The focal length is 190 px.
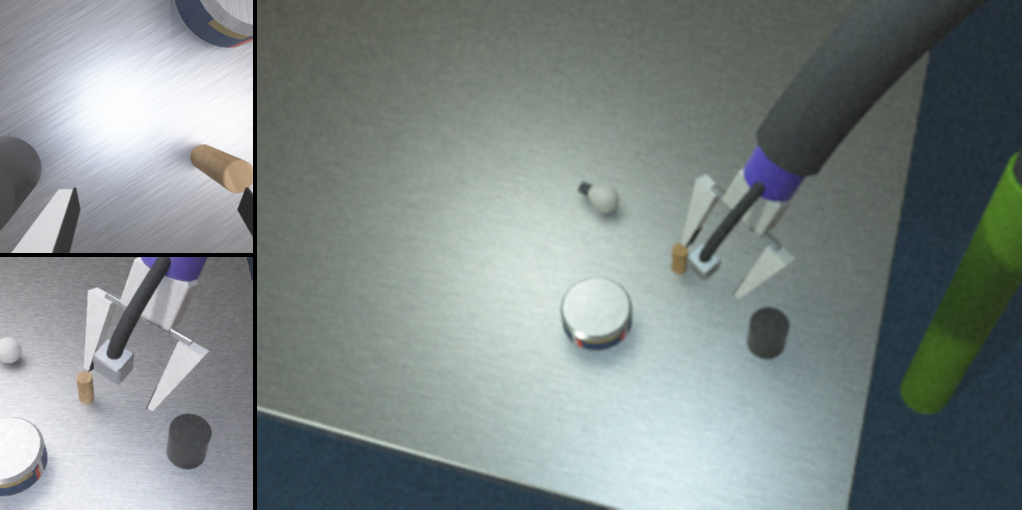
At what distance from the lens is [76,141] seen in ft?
0.46

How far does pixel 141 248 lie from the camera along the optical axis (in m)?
0.16

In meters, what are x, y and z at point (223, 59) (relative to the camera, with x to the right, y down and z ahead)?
(0.073, -0.050, 0.146)

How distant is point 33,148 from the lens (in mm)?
137

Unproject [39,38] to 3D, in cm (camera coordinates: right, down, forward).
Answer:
(-5.8, -5.9, 12.8)

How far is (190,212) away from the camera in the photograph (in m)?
0.16

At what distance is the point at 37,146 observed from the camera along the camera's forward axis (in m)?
0.14

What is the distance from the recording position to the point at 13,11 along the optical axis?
12.4 cm

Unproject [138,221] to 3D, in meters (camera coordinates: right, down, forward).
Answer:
(0.009, 0.075, 0.155)

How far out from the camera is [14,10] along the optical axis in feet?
0.41

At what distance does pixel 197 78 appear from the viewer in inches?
5.72

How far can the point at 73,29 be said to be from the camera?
0.426 ft
